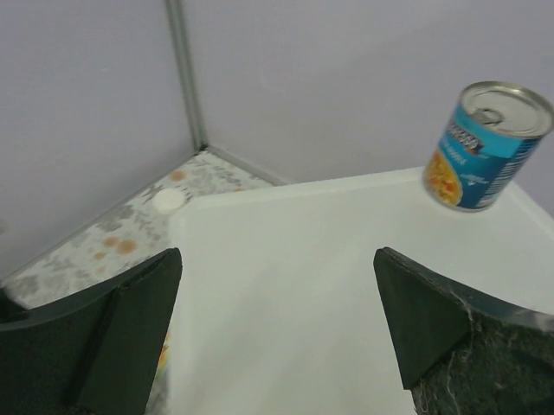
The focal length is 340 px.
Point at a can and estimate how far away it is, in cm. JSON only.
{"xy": [499, 123], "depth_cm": 30.7}
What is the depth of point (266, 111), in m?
0.765
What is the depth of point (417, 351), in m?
0.102
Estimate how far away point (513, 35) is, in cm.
42.5
